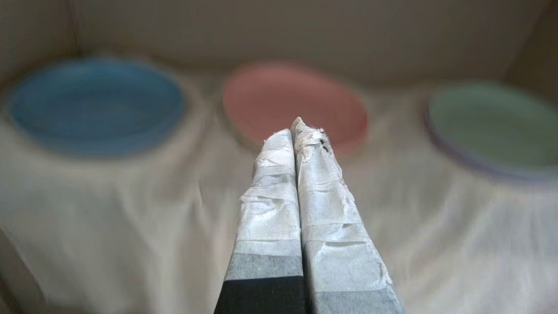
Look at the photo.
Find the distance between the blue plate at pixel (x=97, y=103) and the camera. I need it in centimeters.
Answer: The depth is 44.7 cm.
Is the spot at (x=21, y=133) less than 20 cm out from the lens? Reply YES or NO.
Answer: NO
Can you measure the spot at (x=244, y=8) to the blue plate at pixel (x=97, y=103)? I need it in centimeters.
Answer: roughly 28.0 cm
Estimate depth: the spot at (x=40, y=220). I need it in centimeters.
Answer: I'd estimate 37.3 cm.
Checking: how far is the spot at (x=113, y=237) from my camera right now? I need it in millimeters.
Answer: Maybe 390 mm.
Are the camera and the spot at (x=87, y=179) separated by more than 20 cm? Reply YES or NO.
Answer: YES
